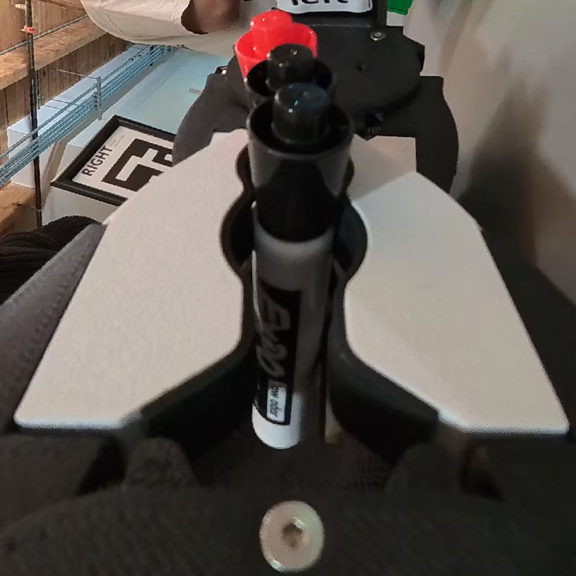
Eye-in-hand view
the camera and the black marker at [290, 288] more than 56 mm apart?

yes

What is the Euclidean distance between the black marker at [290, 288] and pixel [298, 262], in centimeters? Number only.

0.8

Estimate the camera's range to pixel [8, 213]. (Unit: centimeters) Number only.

427.7

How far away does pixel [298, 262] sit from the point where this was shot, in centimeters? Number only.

10.8

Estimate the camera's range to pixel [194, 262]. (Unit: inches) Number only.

3.5

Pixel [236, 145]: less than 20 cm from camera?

yes

